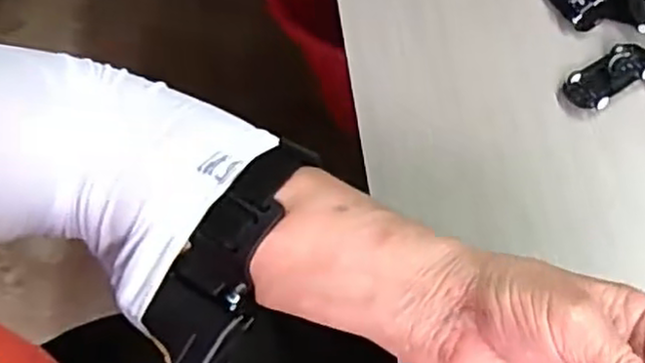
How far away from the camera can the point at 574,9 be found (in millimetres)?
433

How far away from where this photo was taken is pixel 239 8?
1.544m

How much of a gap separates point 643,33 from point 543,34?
0.227ft

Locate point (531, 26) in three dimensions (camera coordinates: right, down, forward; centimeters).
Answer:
(14.3, -10.6, 44.9)

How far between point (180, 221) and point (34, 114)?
0.076 meters

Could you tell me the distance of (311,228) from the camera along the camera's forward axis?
1.052 feet

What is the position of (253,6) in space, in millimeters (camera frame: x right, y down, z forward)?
(-136, -379, 1536)

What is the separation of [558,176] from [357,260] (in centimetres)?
15.4

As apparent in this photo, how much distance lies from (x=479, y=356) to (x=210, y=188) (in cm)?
14.2

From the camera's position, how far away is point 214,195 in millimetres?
332

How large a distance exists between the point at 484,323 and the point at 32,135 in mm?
206

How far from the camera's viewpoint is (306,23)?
1.006 metres

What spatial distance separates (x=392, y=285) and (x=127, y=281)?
0.398 ft

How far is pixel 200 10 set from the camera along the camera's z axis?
1.570 m

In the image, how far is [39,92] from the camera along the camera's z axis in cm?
34.2

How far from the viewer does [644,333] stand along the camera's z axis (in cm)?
26.7

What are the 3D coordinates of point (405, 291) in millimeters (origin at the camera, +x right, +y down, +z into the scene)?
(38, 48, 304)

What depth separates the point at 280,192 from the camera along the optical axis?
0.331 meters
